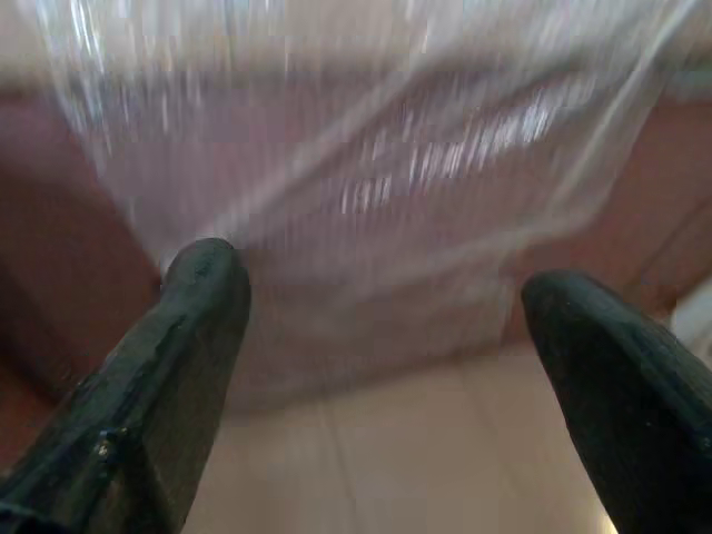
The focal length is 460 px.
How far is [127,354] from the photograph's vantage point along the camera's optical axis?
0.063 meters

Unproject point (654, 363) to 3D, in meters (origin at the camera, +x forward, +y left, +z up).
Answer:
(0.064, -0.043, -0.014)

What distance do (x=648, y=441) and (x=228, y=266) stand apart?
3.02 inches

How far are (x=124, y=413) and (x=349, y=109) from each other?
27.8 cm

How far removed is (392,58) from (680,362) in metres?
0.264

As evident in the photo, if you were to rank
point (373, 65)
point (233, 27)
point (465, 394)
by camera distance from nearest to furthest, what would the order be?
point (233, 27) → point (373, 65) → point (465, 394)

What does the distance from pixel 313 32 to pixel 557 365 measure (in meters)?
0.241

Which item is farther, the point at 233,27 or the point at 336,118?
the point at 336,118

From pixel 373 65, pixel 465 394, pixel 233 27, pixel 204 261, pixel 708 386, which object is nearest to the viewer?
pixel 708 386

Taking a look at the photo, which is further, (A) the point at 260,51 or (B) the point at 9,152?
(B) the point at 9,152

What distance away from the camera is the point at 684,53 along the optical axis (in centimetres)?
33.8

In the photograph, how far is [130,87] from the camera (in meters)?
0.258

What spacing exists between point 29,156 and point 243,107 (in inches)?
6.35

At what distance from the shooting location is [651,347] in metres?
0.067

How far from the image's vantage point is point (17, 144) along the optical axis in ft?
0.993

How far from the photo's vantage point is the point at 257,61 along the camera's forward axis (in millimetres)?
265

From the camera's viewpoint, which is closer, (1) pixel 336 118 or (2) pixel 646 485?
(2) pixel 646 485

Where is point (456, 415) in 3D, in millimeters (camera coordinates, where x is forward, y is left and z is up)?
(815, -180, -272)

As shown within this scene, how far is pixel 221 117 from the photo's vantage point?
285 millimetres

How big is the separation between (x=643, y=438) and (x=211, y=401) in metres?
0.068

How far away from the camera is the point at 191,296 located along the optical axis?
0.252 feet

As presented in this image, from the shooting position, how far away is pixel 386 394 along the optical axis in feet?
2.727

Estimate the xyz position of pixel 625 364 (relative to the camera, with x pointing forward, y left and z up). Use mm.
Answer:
(67, -41, -15)
